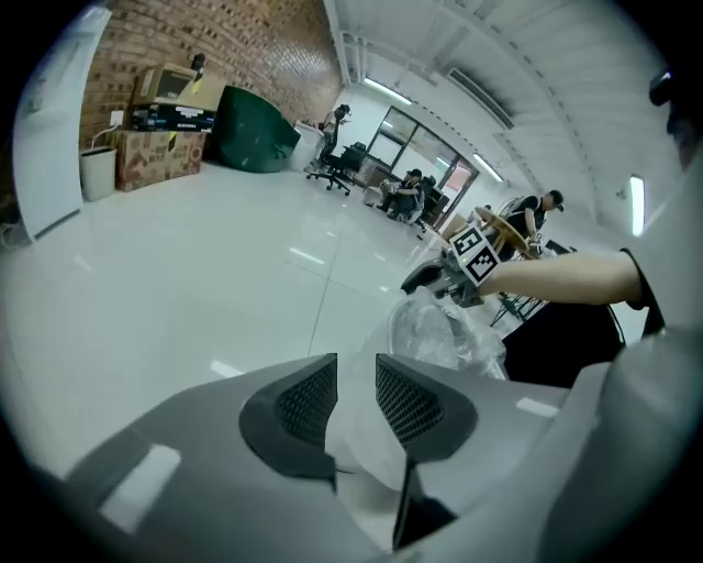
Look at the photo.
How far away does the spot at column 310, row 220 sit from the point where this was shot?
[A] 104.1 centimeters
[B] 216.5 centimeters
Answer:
A
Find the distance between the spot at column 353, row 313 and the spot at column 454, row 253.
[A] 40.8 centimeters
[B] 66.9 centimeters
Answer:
A
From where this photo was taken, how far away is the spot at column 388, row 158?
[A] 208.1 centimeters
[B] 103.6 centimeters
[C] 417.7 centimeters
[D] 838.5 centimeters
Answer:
C
